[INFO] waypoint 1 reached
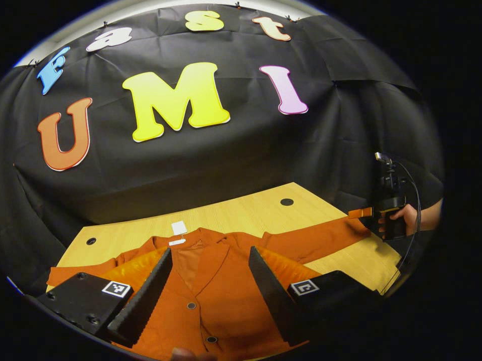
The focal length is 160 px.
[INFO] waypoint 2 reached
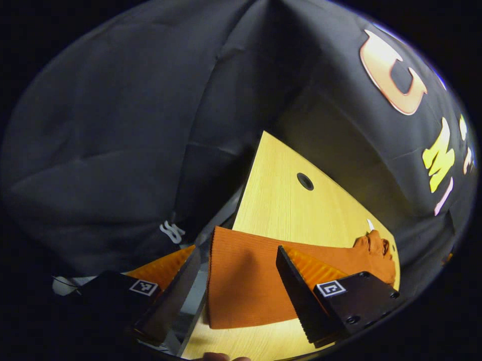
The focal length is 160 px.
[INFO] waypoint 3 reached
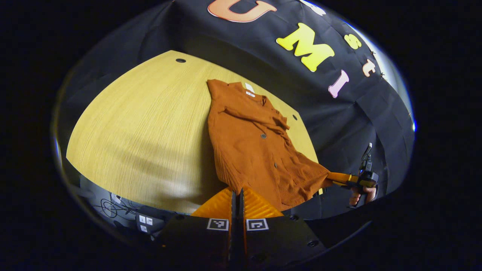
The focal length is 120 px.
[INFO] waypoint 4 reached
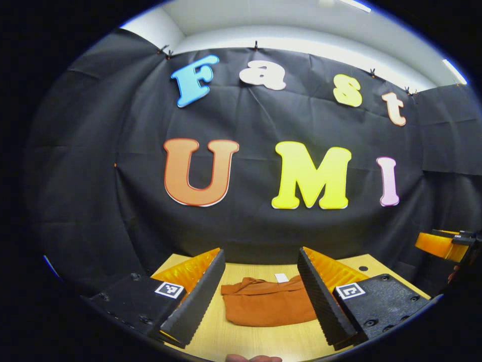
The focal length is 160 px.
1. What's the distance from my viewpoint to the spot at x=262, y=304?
40.9 centimeters
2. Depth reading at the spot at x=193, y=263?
10.7 centimeters
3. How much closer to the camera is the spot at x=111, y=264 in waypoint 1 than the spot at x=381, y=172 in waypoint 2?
10.6 centimeters
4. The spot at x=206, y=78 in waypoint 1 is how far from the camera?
46.9 centimeters
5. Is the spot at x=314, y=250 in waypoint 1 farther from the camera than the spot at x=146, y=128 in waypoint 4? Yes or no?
no
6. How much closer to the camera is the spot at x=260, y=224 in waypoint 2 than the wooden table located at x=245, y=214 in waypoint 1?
39.8 centimeters
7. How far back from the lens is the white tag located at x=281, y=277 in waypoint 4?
59.0 centimeters
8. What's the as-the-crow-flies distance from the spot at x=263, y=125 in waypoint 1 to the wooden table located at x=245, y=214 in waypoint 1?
39.8 centimeters
